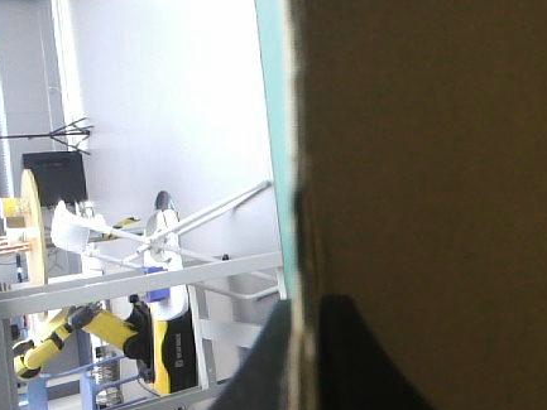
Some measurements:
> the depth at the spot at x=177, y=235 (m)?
2.46 metres.
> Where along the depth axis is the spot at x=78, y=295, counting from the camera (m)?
1.67 metres.
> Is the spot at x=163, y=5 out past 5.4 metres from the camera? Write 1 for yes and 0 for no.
0
